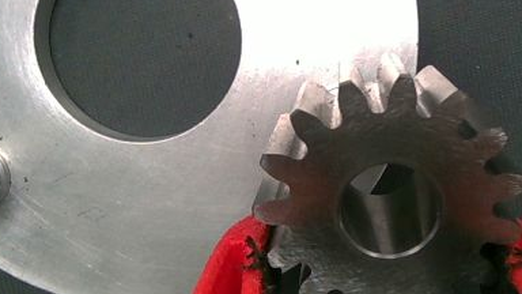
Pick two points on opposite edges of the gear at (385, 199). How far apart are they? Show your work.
Physical size ~ 3.7 cm
Opposite edges: (293, 110), (467, 278)
Size in the image = sqrt((467 - 293)**2 + (278 - 110)**2) = 242 px
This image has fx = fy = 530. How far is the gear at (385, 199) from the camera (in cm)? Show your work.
Depth = focal length * physical size / size in the image = 530 * 3.7 / 242 = 8.1 cm
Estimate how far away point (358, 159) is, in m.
0.077
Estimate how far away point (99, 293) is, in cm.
13.4
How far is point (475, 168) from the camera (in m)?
0.076
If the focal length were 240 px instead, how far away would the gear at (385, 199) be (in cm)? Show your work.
Depth = focal length * physical size / size in the image = 240 * 3.7 / 242 = 3.7 cm
